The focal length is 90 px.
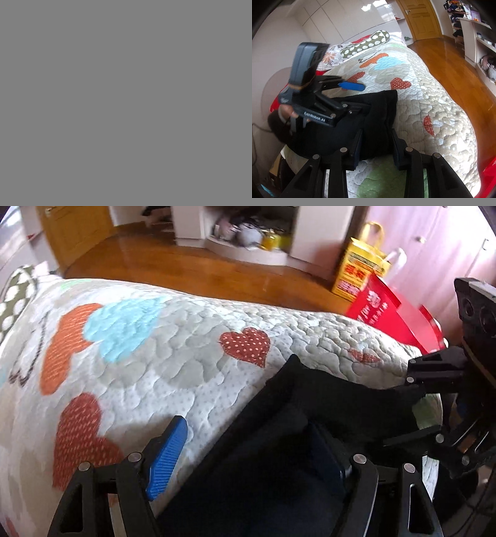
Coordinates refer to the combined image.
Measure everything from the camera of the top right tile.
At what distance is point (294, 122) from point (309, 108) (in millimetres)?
108

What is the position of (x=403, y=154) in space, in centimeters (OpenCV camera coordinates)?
(2.5, 4.0, 7.2)

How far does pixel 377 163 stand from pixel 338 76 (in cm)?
19.3

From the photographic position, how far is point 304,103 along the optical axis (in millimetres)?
96

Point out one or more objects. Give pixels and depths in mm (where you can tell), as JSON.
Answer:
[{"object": "black pants", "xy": [374, 109], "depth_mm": 133}, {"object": "glossy wall", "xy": [377, 9]}, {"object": "heart-print quilt", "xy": [427, 97], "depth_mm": 152}]

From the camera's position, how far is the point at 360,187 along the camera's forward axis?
78mm

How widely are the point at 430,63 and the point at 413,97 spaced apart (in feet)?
4.476

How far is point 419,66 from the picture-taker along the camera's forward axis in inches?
10.42

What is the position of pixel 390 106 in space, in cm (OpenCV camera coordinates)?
(2.4, -0.2, 14.0)

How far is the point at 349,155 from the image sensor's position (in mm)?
71

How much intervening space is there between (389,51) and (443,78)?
0.884 metres

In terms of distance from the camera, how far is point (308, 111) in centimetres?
9.7

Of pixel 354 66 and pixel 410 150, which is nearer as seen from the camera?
pixel 410 150

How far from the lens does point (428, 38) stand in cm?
180.5

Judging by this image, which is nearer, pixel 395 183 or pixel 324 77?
pixel 395 183

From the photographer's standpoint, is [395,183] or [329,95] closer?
[395,183]

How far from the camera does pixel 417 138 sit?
10.1cm

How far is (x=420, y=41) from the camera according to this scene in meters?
1.873
